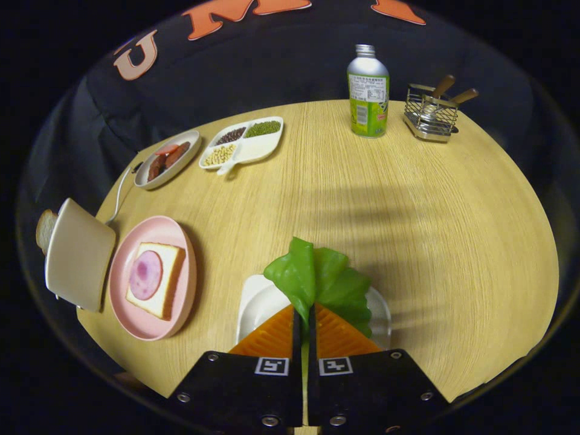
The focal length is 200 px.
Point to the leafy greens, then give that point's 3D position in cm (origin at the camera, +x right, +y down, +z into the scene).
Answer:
(320, 278), at (2.3, 5.5, 14.8)

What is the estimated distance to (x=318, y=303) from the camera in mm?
132

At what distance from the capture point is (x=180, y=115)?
2.060 ft

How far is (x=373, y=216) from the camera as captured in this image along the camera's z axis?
20.4 cm

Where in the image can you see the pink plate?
(147, 323)

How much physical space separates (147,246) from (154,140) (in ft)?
3.15

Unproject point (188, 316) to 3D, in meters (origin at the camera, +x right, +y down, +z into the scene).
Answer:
(-0.128, 0.136, 0.190)

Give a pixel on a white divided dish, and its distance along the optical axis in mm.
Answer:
[243, 145], 334 mm

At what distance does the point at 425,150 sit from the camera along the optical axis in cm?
24.4

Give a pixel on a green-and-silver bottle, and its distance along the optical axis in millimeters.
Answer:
(367,91), 209 millimeters

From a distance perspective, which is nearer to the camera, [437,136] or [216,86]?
[437,136]

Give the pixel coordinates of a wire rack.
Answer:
(430, 111)

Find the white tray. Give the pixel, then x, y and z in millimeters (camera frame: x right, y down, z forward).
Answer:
(255, 301), at (-35, 95, 178)

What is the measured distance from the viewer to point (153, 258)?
214 millimetres

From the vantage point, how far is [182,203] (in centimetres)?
30.7

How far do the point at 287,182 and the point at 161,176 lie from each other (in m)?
0.27

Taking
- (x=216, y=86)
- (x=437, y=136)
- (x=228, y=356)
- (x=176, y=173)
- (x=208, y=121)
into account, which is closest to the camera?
(x=228, y=356)

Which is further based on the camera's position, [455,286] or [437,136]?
[437,136]

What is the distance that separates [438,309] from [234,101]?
2.505ft

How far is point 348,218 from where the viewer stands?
0.21 m

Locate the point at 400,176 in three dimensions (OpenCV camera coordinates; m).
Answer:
(0.143, -0.064, 0.225)

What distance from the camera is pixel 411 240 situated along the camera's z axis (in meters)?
0.18

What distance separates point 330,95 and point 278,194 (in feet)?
1.48
